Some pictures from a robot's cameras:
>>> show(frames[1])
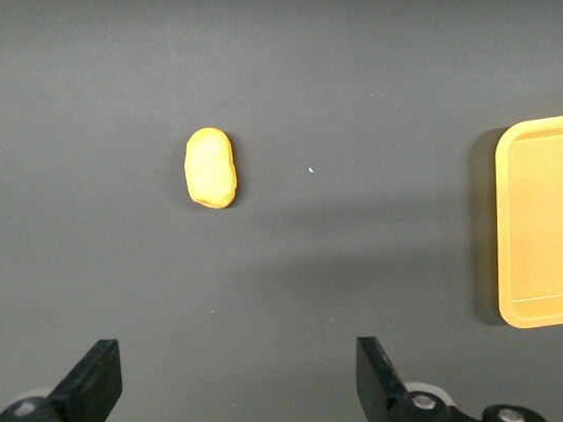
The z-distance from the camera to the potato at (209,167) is 0.452 meters.
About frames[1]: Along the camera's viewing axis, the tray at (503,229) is 0.499 meters out.
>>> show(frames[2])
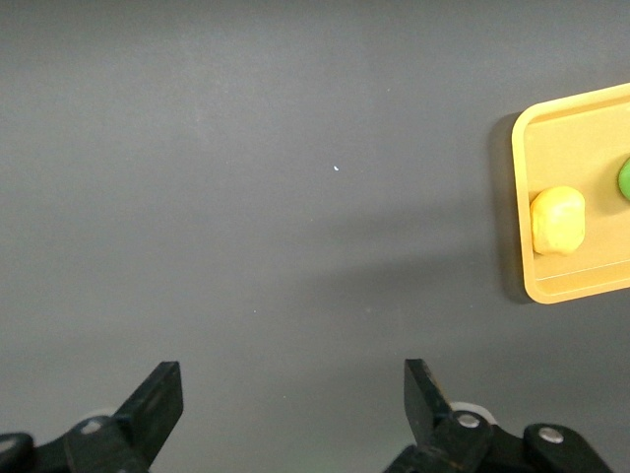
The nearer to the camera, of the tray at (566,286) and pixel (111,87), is pixel (111,87).
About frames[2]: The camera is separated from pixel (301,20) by 0.444 meters.
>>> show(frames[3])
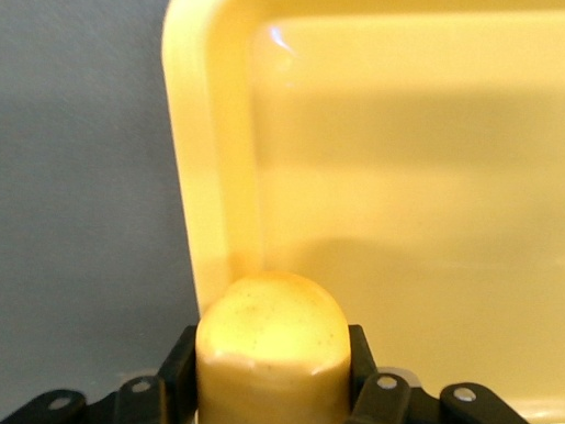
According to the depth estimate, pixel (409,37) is 0.155 meters from the camera.
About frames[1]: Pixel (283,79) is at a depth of 0.476 meters.
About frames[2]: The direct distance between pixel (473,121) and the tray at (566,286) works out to 0.262 meters.
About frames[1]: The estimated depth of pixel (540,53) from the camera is 0.486 meters.
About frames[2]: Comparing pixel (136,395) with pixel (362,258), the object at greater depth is pixel (362,258).
